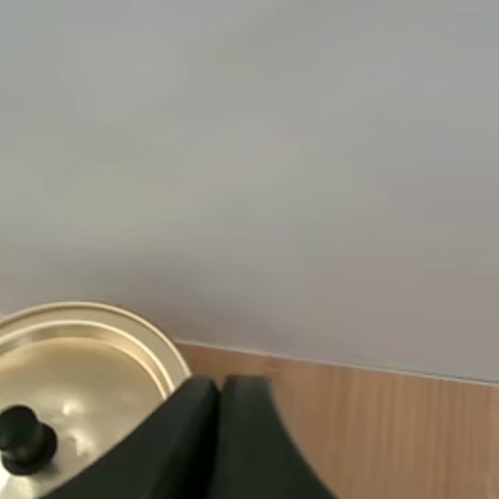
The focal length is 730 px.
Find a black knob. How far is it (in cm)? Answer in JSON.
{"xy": [25, 441], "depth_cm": 34.6}
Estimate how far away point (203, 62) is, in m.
0.274
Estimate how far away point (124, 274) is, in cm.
41.9
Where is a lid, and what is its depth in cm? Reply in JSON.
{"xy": [53, 381], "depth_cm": 39.5}
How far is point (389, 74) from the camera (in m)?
0.260
